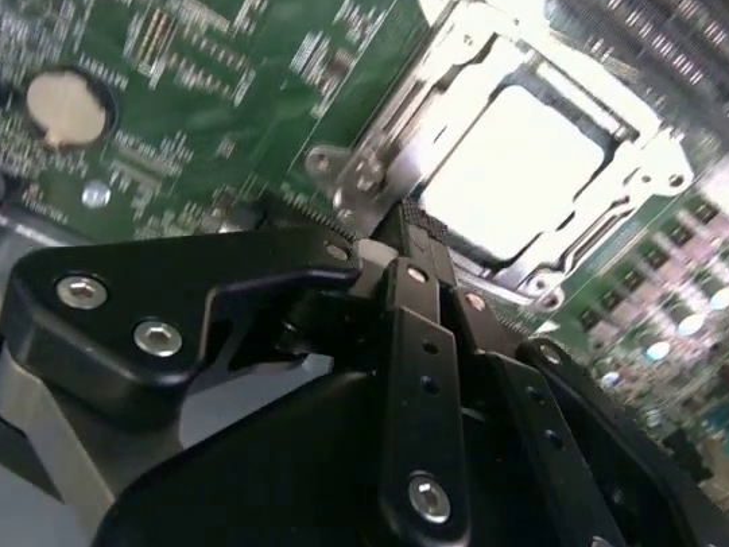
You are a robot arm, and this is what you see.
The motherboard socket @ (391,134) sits 5.9 in from the camera.
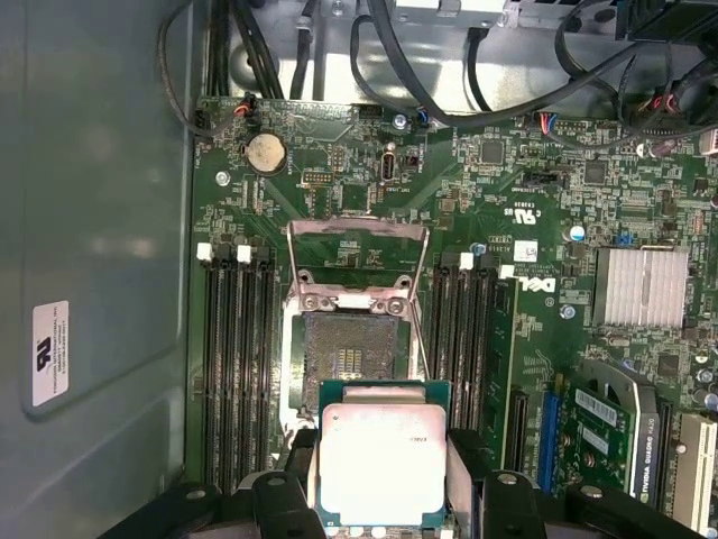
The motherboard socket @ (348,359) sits 9.7 in from the camera.
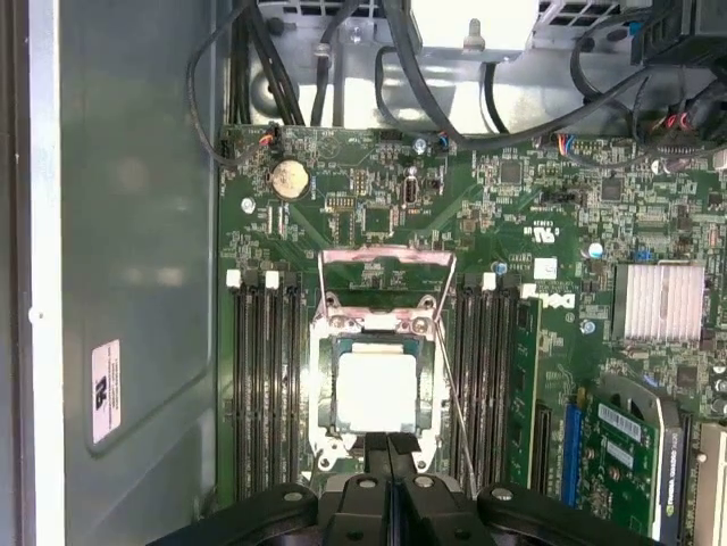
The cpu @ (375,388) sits 9.9 in from the camera.
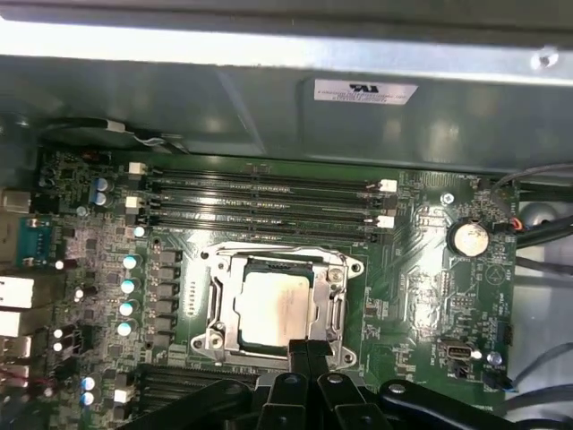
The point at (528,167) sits 7.5 in from the camera.
